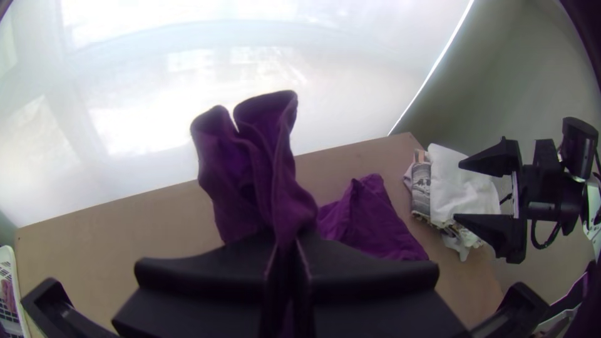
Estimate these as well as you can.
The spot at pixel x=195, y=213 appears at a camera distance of 13.4in.
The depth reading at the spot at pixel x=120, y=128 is 17.2in.
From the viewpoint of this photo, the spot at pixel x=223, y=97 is 20.9in away.
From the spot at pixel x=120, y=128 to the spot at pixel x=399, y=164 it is 29.8in.
